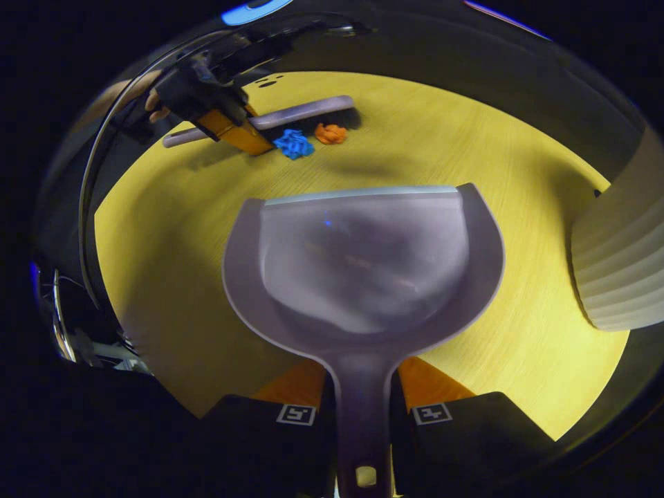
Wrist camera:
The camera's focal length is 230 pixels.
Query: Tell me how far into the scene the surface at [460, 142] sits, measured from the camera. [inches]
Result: 9.1 in
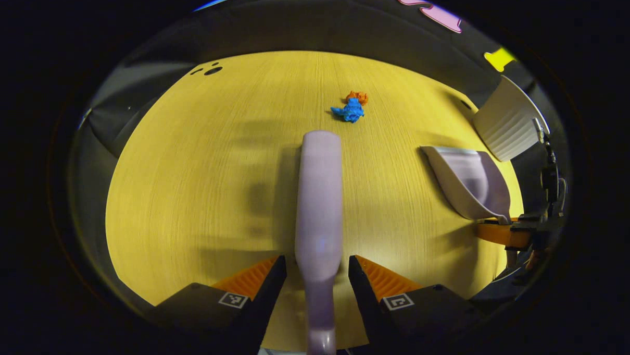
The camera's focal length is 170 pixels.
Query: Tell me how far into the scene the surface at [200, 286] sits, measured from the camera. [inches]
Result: 2.4 in
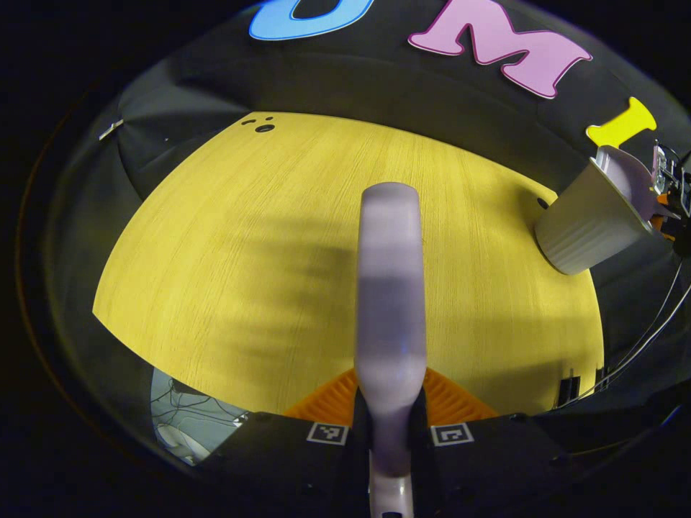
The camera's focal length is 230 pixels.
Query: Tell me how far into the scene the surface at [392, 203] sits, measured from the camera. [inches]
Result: 5.3 in
